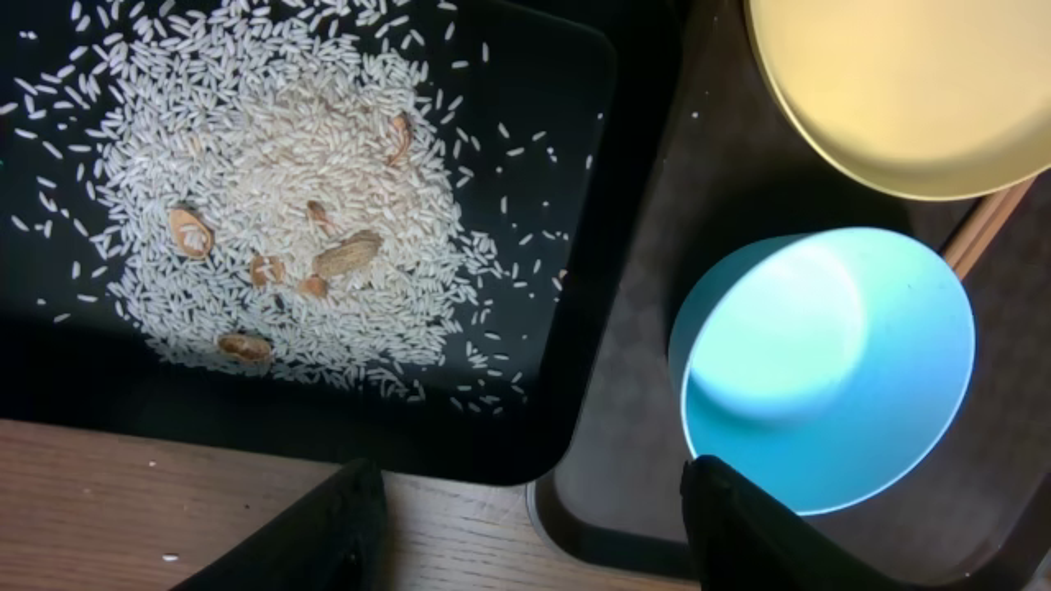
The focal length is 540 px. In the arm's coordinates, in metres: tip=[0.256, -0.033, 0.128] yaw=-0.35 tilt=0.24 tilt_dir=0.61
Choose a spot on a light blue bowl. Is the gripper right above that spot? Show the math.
Light blue bowl: pixel (823, 347)
Where the gripper would land: (482, 294)
Error right in the image ≈ 0.157 m
Error up in the image ≈ -0.029 m
Image right, in the arm's axes = (cos(yaw), sin(yaw)) = (cos(-0.35), sin(-0.35)) = (0.939, -0.343)
Image up, in the arm's axes = (-sin(yaw), cos(yaw)) = (0.343, 0.939)
Move = error right * image right + error up * image up = 0.157 * (0.939, -0.343) + (-0.029) * (0.343, 0.939) = (0.137, -0.081) m
Target = tip + move = (0.256, -0.033) + (0.137, -0.081) = (0.393, -0.114) m
Distance to move = sqrt(0.137^2 + (-0.081)^2) = 0.159 m
Lined up (within 0.02 m)? 0.159 >= 0.02, so no
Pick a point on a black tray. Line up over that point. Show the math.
Black tray: pixel (585, 54)
Where the gripper would land: (482, 294)
Error right in the image ≈ 0.040 m
Error up in the image ≈ 0.094 m
Image right, in the arm's axes = (cos(yaw), sin(yaw)) = (cos(-0.35), sin(-0.35)) = (0.939, -0.343)
Image up, in the arm's axes = (-sin(yaw), cos(yaw)) = (0.343, 0.939)
Move = error right * image right + error up * image up = 0.040 * (0.939, -0.343) + 0.094 * (0.343, 0.939) = (0.070, 0.075) m
Target = tip + move = (0.256, -0.033) + (0.070, 0.075) = (0.326, 0.042) m
Distance to move = sqrt(0.070^2 + 0.075^2) = 0.103 m
Lined up before moving (within 0.02 m)? 0.103 >= 0.02, so no
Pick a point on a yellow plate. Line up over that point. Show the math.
Yellow plate: pixel (910, 79)
Where the gripper would land: (482, 294)
Error right in the image ≈ 0.179 m
Error up in the image ≈ 0.089 m
Image right, in the arm's axes = (cos(yaw), sin(yaw)) = (cos(-0.35), sin(-0.35)) = (0.939, -0.343)
Image up, in the arm's axes = (-sin(yaw), cos(yaw)) = (0.343, 0.939)
Move = error right * image right + error up * image up = 0.179 * (0.939, -0.343) + 0.089 * (0.343, 0.939) = (0.199, 0.022) m
Target = tip + move = (0.256, -0.033) + (0.199, 0.022) = (0.455, -0.011) m
Distance to move = sqrt(0.199^2 + 0.022^2) = 0.200 m
Lined up before moving (within 0.02 m)? 0.200 >= 0.02, so no
